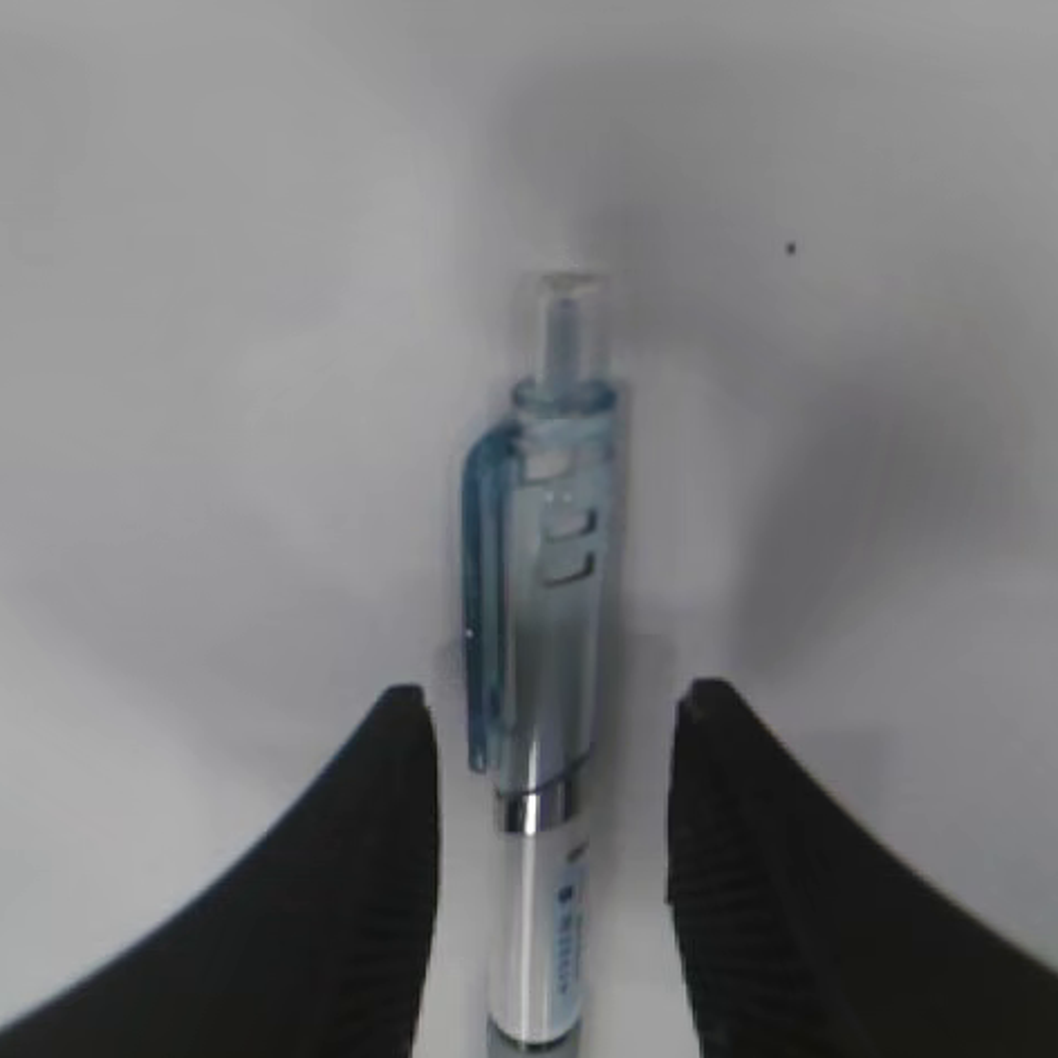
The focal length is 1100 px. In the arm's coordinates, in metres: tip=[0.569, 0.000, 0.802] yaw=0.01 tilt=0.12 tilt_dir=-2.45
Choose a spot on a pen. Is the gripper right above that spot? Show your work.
Pen: pixel (550, 729)
Where the gripper would land: (548, 709)
Error right in the image ≈ 0.000 m
Error up in the image ≈ -0.003 m
Image right, in the arm's axes = (cos(yaw), sin(yaw)) = (cos(0.01), sin(0.01)) = (1.000, 0.010)
Image up, in the arm's axes = (-sin(yaw), cos(yaw)) = (-0.010, 1.000)
Move = error right × image right + error up × image up = 0.000 × (1.000, 0.010) + (-0.003) × (-0.010, 1.000) = (0.000, -0.003) m
Goal = tip + move = (0.569, 0.000) + (0.000, -0.003) = (0.569, -0.003) m
Distance to move = √(0.000² + (-0.003)²) = 0.003 m
Lined up (within 0.02 m)? 0.003 < 0.02, so yes
